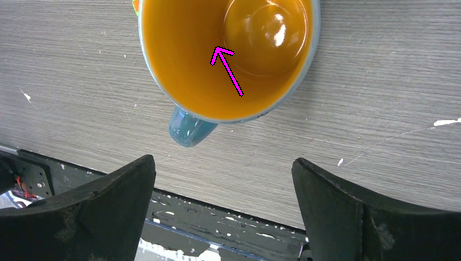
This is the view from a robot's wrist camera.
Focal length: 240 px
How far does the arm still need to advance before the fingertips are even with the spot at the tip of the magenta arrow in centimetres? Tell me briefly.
9 cm ahead.
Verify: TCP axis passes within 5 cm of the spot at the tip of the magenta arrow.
Yes.
